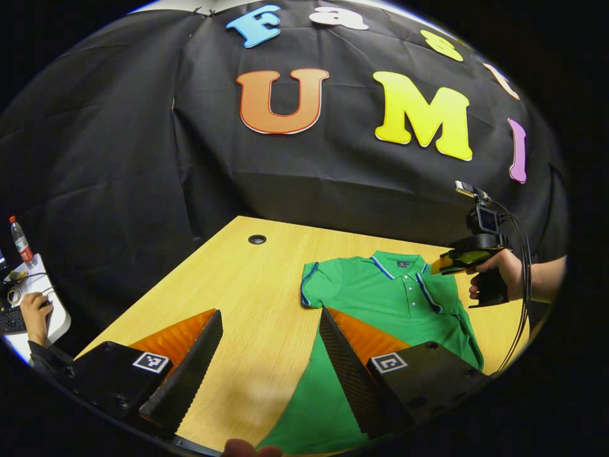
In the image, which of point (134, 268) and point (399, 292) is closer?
point (399, 292)

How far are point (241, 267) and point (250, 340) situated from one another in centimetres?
21.9

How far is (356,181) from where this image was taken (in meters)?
0.59

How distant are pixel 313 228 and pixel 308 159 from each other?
249 millimetres

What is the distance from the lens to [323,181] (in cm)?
61.3

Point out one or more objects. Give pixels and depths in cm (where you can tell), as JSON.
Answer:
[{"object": "shirt", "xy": [379, 298], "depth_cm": 38.2}, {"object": "bottle", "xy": [21, 241]}]

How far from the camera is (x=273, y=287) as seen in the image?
385 millimetres

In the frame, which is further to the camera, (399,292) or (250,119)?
(250,119)

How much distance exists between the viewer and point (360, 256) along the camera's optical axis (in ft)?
1.75

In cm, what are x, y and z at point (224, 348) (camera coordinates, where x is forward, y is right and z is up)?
(23.1, -11.0, -20.0)

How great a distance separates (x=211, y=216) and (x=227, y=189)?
145mm

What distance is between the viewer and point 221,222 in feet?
2.46

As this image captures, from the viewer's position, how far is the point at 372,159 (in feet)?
1.81

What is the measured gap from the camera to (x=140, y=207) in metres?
0.52

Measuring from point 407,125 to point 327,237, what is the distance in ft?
1.56

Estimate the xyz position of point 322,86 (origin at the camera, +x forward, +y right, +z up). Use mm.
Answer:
(485, 78, 503)

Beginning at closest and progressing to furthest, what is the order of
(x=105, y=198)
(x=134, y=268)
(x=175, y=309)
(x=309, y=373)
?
(x=309, y=373)
(x=175, y=309)
(x=105, y=198)
(x=134, y=268)

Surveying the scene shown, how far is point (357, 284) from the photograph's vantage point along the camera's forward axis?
42.5 centimetres
